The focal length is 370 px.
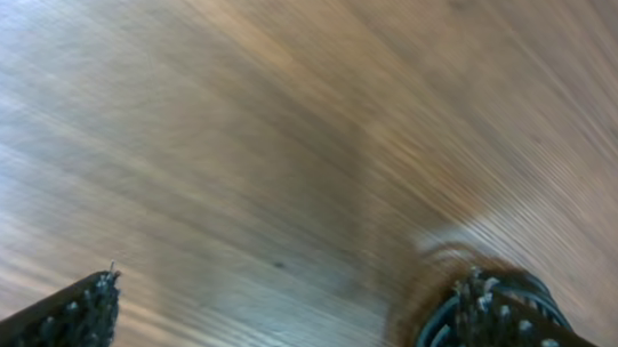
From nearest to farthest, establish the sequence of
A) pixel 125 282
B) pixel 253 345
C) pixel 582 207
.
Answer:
pixel 125 282 → pixel 253 345 → pixel 582 207

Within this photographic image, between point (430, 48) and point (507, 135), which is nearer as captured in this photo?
point (430, 48)

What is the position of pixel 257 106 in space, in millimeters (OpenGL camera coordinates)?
(-25, 32, -178)

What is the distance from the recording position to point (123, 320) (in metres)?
0.189

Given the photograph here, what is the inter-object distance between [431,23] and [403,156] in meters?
0.073

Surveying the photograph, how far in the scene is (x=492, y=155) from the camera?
0.778 ft

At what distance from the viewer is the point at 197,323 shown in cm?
20.4

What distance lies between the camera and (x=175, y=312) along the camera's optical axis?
0.648 feet

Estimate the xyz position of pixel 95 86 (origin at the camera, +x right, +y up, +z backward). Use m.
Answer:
(-0.091, 0.037, -0.152)

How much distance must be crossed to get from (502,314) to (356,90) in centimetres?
13.5

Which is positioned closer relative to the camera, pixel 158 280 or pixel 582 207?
pixel 158 280

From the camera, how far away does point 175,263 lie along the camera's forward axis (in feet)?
0.619

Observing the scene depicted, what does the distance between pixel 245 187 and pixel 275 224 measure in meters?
0.028

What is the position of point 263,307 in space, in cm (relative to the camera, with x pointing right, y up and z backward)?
(-2.7, -7.8, -21.5)

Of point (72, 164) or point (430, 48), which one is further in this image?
point (430, 48)

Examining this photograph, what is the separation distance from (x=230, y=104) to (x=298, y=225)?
76 millimetres

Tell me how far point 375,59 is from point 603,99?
176 mm

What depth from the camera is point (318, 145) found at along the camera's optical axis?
7.68 inches

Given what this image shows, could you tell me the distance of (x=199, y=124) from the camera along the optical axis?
0.564 ft

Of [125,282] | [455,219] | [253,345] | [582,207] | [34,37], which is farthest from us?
[582,207]

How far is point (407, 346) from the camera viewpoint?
0.265m

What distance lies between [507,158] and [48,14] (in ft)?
0.846

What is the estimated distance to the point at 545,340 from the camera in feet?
0.222
